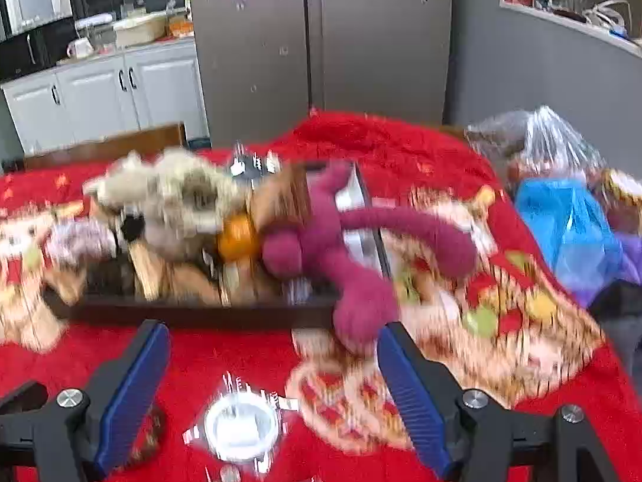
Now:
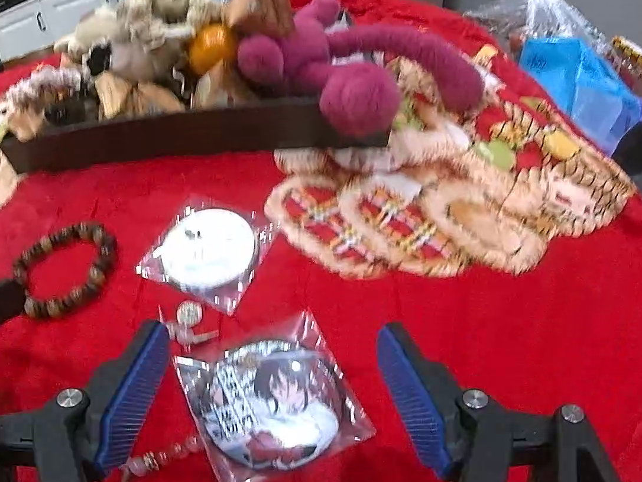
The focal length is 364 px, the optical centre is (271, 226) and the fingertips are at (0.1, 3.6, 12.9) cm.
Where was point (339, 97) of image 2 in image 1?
[349, 323]
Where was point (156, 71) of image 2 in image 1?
[188, 254]
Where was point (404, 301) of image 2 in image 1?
[389, 473]
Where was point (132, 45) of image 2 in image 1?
[165, 229]
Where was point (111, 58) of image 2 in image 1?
[144, 232]
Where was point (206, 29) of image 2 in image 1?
[233, 220]
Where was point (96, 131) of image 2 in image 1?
[137, 310]
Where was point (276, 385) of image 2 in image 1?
out of view
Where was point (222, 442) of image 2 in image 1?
out of view
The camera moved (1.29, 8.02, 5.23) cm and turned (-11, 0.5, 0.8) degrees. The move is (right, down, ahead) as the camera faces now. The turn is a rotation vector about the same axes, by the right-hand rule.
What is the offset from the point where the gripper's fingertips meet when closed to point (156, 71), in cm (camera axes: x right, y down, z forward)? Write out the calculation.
Match in image 1: (188, 254)
Lens distortion: too large to triangulate
Depth ≈ 24.1 cm
Right of the camera ≈ -8.4 cm
Down from the camera ≈ -11.4 cm
From the fingertips = (right, down, depth) − fingertips = (-8.4, -11.4, 24.1) − (0.1, 3.6, 12.9) = (-8.5, -15.0, 11.2) cm
Between the fingers? no
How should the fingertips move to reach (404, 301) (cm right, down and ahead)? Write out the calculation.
Match in image 1: (389, 473)
Lens distortion: too large to triangulate
Depth ≈ 16.1 cm
Right of the camera ≈ 6.3 cm
Down from the camera ≈ 3.5 cm
From the fingertips = (right, down, depth) − fingertips = (6.3, 3.5, 16.1) − (0.1, 3.6, 12.9) = (6.2, -0.1, 3.2) cm
Between the fingers? no
